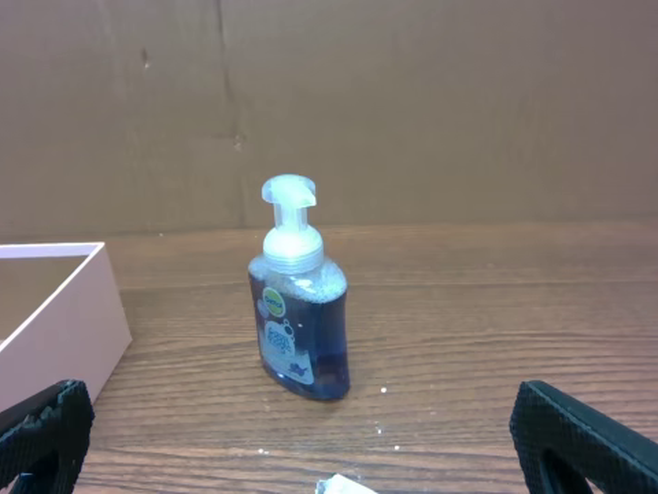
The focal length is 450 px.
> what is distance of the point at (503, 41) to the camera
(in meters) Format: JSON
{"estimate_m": 0.535}
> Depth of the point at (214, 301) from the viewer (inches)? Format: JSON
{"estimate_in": 18.4}
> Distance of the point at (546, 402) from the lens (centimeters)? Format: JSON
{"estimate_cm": 8.6}
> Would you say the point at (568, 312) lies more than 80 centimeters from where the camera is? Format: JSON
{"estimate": false}
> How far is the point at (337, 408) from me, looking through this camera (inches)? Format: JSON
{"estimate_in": 13.2}
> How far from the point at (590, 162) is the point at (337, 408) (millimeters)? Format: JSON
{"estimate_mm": 488}
